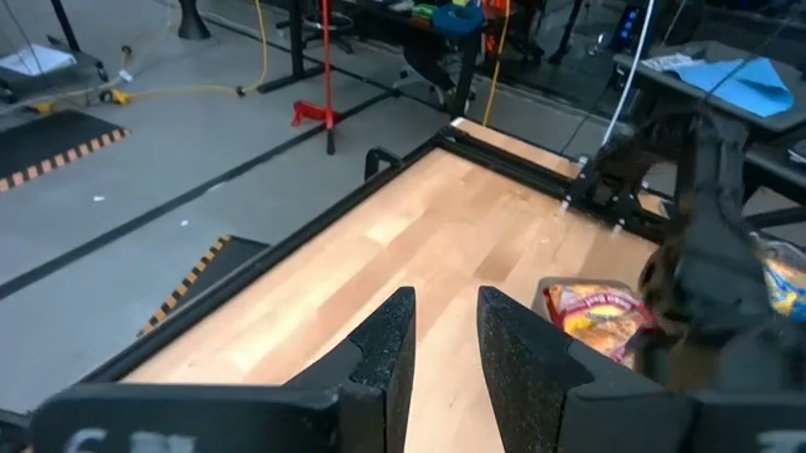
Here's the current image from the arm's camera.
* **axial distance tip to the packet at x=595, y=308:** 33.7 centimeters
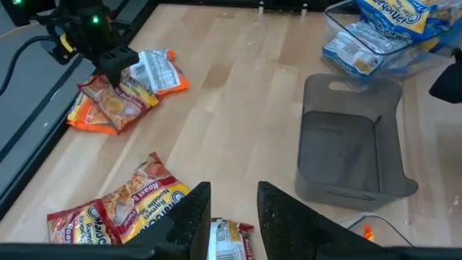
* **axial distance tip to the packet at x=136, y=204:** 22.7 centimeters
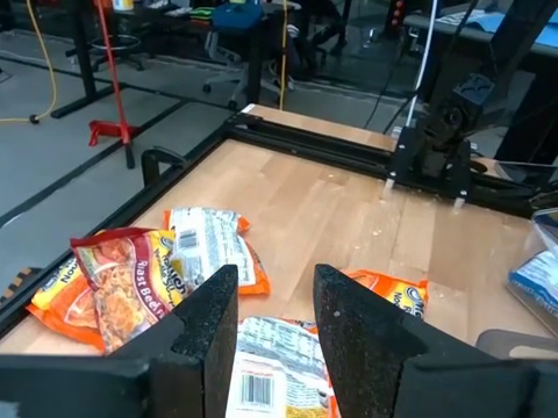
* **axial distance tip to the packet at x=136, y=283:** 22.6 centimeters
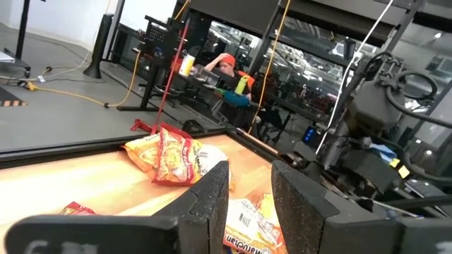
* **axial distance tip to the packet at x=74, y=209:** 12.6 centimeters
